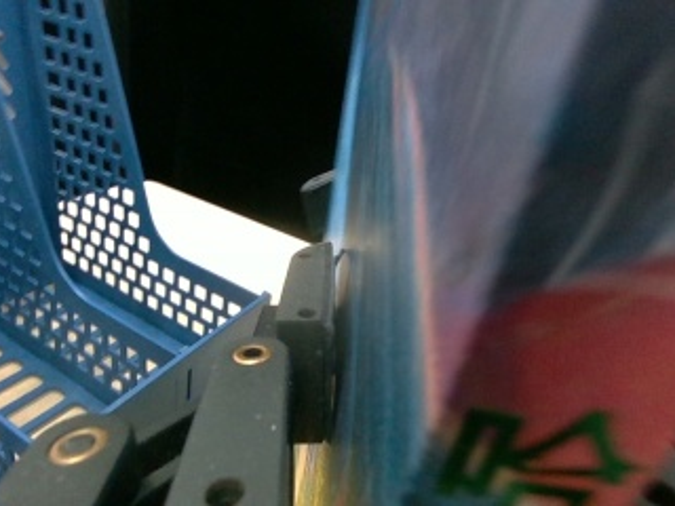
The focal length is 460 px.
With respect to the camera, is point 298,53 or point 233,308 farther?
point 298,53

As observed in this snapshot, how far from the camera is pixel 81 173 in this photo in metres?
0.39

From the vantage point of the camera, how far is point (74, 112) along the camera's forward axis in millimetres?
368

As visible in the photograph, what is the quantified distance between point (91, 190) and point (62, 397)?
17.0 cm

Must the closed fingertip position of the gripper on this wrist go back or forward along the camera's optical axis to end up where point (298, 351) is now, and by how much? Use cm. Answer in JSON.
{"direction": "back", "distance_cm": 2.6}

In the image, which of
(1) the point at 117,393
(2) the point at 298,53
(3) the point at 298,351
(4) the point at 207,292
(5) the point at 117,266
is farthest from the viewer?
(2) the point at 298,53

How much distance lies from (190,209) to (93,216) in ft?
0.81

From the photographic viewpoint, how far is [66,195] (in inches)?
15.87

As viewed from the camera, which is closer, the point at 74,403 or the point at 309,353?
the point at 309,353

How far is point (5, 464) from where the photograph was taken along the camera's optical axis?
0.751 feet

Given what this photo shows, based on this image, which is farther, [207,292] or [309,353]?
[207,292]

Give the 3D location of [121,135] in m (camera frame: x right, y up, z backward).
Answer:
(-0.165, 0.089, -0.347)

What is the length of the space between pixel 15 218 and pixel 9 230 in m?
0.01

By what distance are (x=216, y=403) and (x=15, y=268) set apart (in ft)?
1.11

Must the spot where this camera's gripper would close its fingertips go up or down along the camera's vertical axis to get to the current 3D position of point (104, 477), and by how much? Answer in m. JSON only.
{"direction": "down", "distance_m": 0.019}

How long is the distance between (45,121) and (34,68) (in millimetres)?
41

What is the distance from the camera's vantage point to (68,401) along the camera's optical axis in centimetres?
32.5

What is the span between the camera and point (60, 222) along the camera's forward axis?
1.367 feet

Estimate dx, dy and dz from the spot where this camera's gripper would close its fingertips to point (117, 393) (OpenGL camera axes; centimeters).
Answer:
(-16.4, -9.1, -20.6)

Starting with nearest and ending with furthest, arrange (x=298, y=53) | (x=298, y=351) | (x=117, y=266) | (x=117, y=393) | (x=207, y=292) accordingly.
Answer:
(x=298, y=351), (x=117, y=393), (x=207, y=292), (x=117, y=266), (x=298, y=53)

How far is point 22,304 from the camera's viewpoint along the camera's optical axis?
0.34 metres

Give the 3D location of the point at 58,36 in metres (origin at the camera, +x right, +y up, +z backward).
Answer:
(-0.215, 0.166, -0.348)

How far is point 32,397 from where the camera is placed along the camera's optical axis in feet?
1.05

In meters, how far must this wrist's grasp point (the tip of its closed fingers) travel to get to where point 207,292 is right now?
0.27

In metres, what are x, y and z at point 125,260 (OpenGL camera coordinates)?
(-0.184, -0.007, -0.397)

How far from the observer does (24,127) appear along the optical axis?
375 millimetres

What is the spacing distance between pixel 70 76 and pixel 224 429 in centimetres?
38.4
